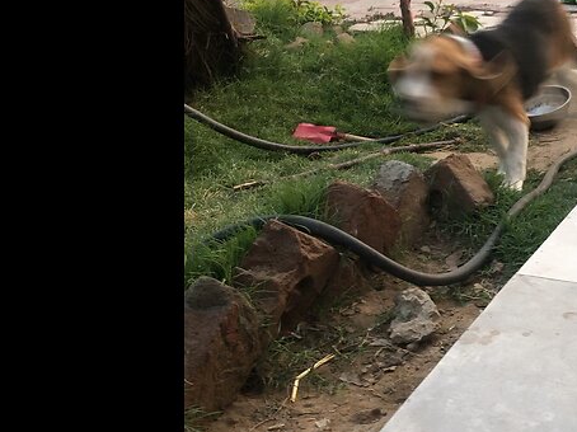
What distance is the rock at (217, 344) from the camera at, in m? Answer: Looks like 1.894m.
